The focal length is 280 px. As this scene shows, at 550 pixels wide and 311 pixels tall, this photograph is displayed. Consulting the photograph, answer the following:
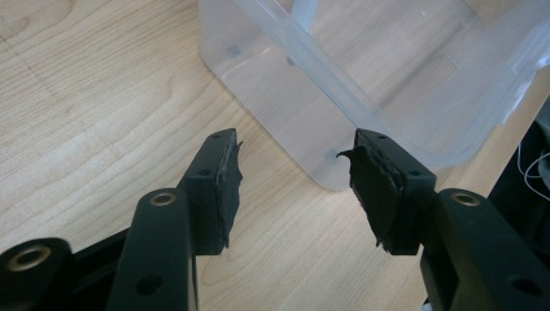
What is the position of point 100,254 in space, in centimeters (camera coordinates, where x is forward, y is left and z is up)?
(6.9, 4.3, -2.5)

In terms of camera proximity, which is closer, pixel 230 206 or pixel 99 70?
pixel 230 206

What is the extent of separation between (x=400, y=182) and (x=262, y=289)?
0.143 m

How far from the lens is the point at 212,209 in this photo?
81mm

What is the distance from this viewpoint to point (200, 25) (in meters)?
0.195

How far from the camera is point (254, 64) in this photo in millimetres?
177

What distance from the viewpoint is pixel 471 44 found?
1.032 ft

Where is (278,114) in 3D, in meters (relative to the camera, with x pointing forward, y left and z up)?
(0.224, -0.004, 0.032)

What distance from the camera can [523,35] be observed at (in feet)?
0.711

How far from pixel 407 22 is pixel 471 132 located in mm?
206

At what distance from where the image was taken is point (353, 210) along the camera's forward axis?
0.220m

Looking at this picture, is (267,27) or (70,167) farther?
(70,167)

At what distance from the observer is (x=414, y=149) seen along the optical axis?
0.361 ft

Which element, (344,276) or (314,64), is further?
(344,276)

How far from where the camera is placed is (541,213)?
29.8 cm

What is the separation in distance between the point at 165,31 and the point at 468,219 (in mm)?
238

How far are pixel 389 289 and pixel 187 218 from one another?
19.8cm
